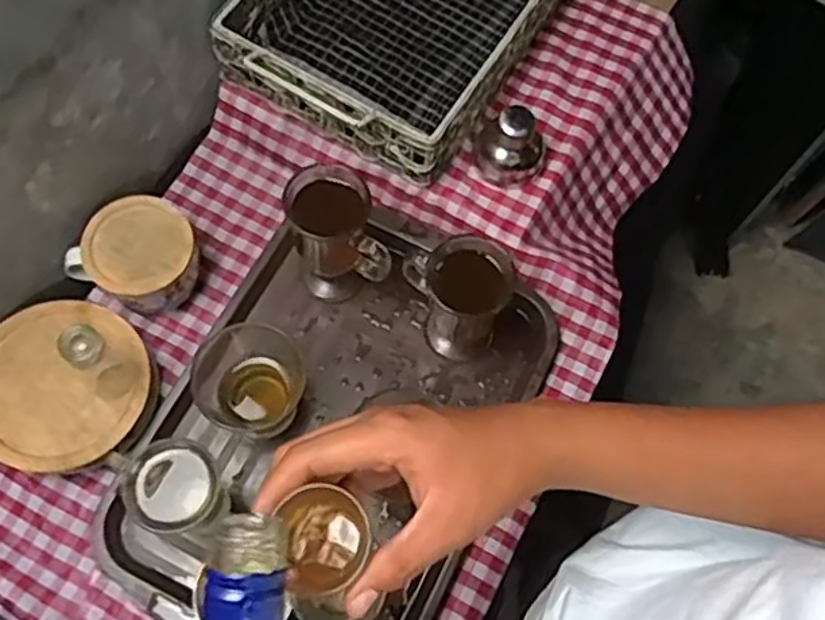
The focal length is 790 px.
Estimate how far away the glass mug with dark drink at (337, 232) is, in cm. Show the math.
Edges: (311, 165), (353, 295)
Physical size ≈ 12.4 cm
Size in the image = √((353 - 311)² + (295 - 165)²) = 137 px
Distance from the camera = focal length × physical size / size in the image = 790 × 12.4 / 137 = 71.5 cm
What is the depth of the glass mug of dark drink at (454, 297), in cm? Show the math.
Edges: (459, 235), (459, 360)
Physical size ≈ 11.3 cm
Size in the image = 360 - 235 = 125 px
Distance from the camera = focal length × physical size / size in the image = 790 × 11.3 / 125 = 71.4 cm
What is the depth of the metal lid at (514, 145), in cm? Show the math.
Edges: (511, 104), (511, 186)
Physical size ≈ 7.9 cm
Size in the image = 186 - 104 = 82 px
Distance from the camera = focal length × physical size / size in the image = 790 × 7.9 / 82 = 76.1 cm
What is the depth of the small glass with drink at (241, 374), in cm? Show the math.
Edges: (190, 380), (306, 380)
Physical size ≈ 10.4 cm
Size in the image = 306 - 190 = 116 px
Distance from the camera = focal length × physical size / size in the image = 790 × 10.4 / 116 = 70.8 cm
